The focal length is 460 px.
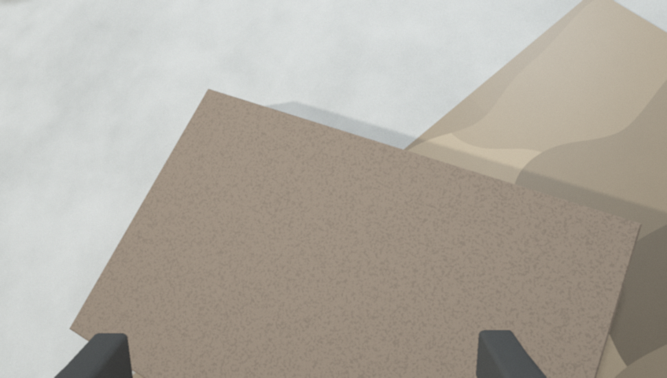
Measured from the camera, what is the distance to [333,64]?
288 mm

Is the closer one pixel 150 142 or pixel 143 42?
pixel 150 142

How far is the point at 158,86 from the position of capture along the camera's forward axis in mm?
319

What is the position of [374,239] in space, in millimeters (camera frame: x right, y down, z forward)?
(19, 23, 213)

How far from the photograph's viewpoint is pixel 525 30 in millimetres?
262

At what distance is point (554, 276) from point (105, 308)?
0.214m

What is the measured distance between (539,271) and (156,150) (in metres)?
0.236

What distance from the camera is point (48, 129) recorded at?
33.1cm

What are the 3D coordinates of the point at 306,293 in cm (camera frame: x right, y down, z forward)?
(-1.2, 4.8, 21.2)

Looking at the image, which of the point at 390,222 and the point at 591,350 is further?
the point at 390,222

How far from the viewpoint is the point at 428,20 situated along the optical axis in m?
0.281

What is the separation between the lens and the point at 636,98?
23.2 centimetres

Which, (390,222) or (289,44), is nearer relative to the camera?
(390,222)

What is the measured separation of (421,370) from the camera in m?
0.188

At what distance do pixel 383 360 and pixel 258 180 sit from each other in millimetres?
108

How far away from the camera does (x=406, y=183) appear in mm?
219

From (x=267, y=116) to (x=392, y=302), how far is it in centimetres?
12.1

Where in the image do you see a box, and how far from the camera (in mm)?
[348,260], 212 mm
